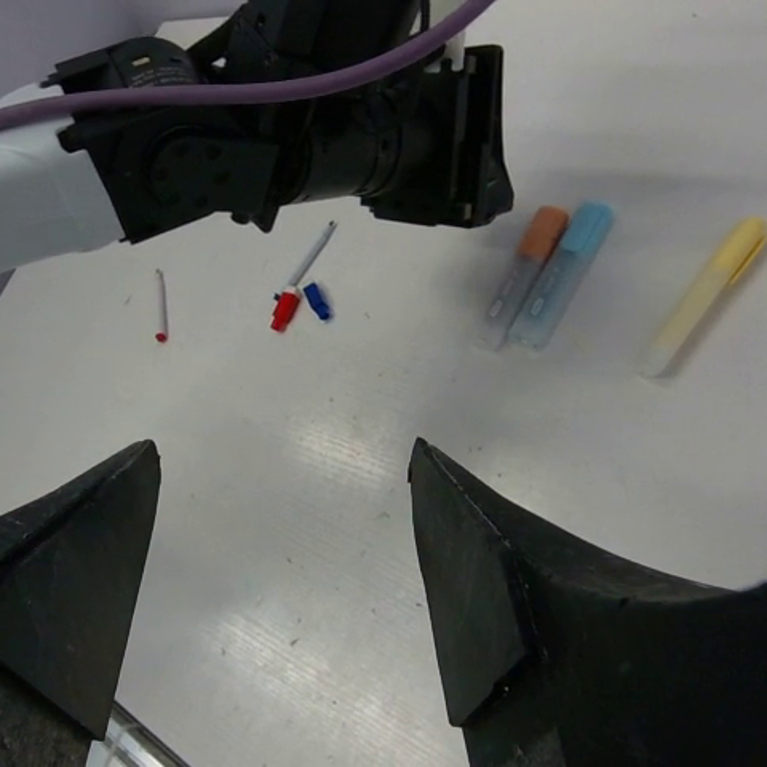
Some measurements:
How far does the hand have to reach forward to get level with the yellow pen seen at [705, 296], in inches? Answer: ~8.2 in.
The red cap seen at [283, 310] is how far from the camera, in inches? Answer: ~21.3 in.
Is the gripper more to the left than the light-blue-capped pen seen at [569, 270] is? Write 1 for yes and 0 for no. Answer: 1
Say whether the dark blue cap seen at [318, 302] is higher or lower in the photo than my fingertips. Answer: Higher.
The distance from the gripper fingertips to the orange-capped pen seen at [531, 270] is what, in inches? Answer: ~14.2 in.
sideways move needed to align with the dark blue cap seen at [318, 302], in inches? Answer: Right: 0.6 in.
